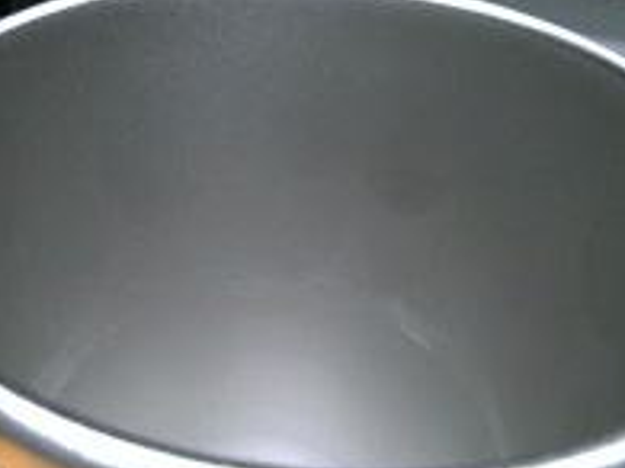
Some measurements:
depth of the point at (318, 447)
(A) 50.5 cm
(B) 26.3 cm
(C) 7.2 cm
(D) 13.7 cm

D

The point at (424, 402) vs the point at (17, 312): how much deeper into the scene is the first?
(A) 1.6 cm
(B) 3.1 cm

B

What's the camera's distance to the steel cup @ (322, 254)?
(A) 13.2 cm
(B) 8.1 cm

A

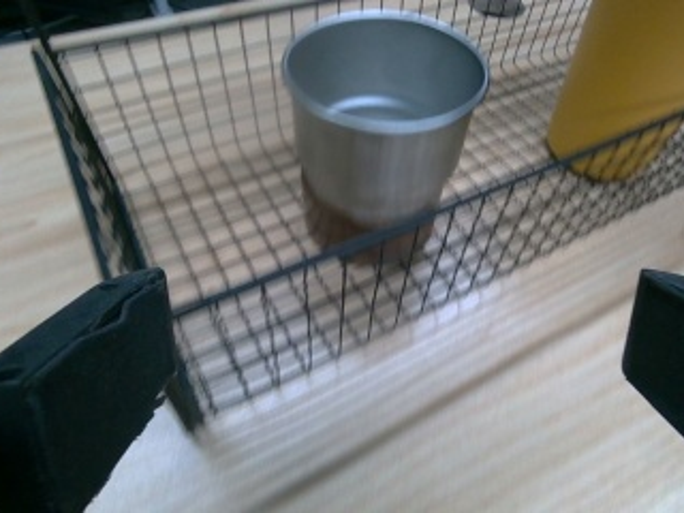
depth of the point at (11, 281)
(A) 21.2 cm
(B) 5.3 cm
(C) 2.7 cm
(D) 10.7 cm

A

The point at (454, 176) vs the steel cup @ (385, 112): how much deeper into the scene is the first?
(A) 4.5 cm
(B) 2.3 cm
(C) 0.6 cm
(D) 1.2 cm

A

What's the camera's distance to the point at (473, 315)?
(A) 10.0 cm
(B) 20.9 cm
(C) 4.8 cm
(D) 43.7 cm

B

